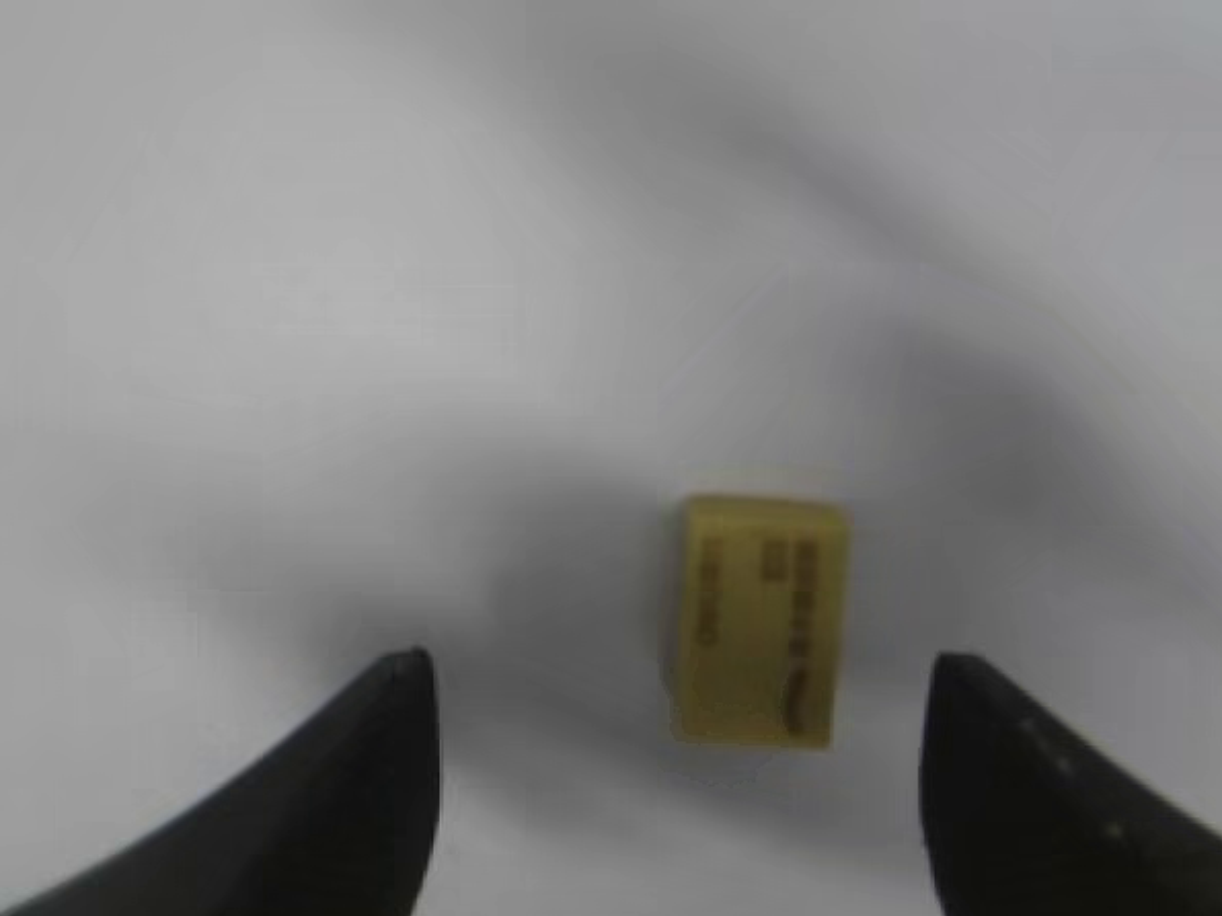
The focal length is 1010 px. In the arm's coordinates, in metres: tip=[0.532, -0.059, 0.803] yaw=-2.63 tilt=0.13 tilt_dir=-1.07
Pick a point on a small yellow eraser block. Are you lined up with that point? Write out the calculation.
Small yellow eraser block: pixel (765, 559)
Going straight down, the gripper lands at: (678, 684)
Error right in the image ≈ 0.011 m
Error up in the image ≈ 0.018 m
Image right, in the arm's axes = (cos(yaw), sin(yaw)) = (cos(-2.63), sin(-2.63)) = (-0.872, -0.490)
Image up, in the arm's axes = (-sin(yaw), cos(yaw)) = (0.490, -0.872)
Move = error right * image right + error up * image up = 0.011 * (-0.872, -0.490) + 0.018 * (0.490, -0.872) = (-0.001, -0.021) m
Goal = tip + move = (0.532, -0.059) + (-0.001, -0.021) = (0.531, -0.080) m
Distance to move = sqrt((-0.001)^2 + (-0.021)^2) = 0.021 m
Lined up (within 0.02 m)? 0.021 >= 0.02, so no
